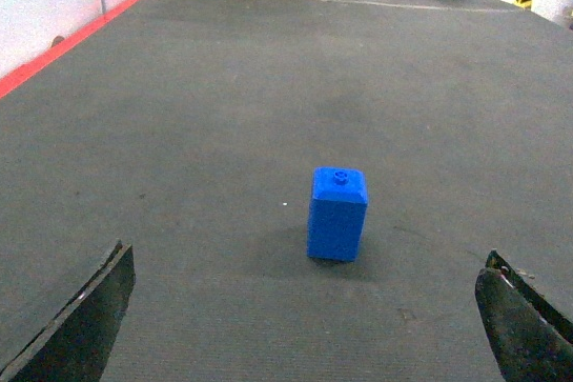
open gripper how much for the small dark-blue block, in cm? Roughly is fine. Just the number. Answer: 5
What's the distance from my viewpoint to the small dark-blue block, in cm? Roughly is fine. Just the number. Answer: 34
